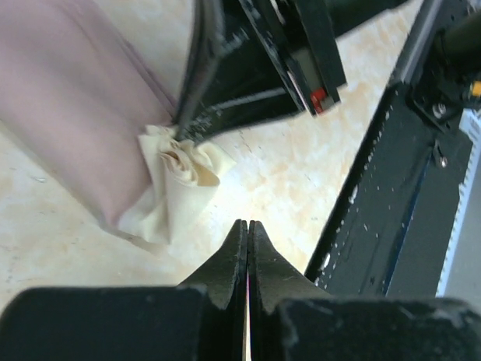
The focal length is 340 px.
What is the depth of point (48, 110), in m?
0.194
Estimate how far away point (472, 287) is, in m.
0.321
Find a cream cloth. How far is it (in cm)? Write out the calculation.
Position in the image: (188, 167)
Opposite edges: (153, 243), (190, 141)
Span in pixels = sqrt((190 - 153)^2 + (243 - 141)^2) = 109 px
True span: about 6.6 cm
Distance from the camera = focal length * true span / span in pixels = 340 * 6.6 / 109 = 20.6 cm
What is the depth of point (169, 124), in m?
0.224
